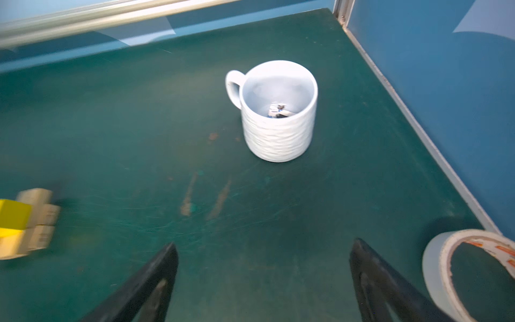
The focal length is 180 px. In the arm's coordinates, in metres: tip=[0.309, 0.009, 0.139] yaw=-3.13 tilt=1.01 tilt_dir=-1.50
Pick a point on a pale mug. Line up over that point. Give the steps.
Pale mug: pixel (279, 83)
Spot straight below the gripper: (267, 257)
Error right in the picture: about 0.025 m
Error up in the picture: about 0.198 m
Picture right, in the arm's axes = (cos(yaw), sin(yaw)) = (cos(-3.13), sin(-3.13)) = (-1.000, -0.012)
Picture up, in the arm's axes = (-sin(yaw), cos(yaw)) = (0.012, -1.000)
Move = error right * picture right + error up * picture up = 0.025 * (-1.000, -0.012) + 0.198 * (0.012, -1.000) = (-0.023, -0.198) m
Goal = tip + move = (0.309, 0.009) + (-0.023, -0.198) = (0.286, -0.189) m
Length of the move = sqrt((-0.023)^2 + (-0.198)^2) = 0.199 m
Lined up already (within 0.02 m)? 0.199 >= 0.02, so no
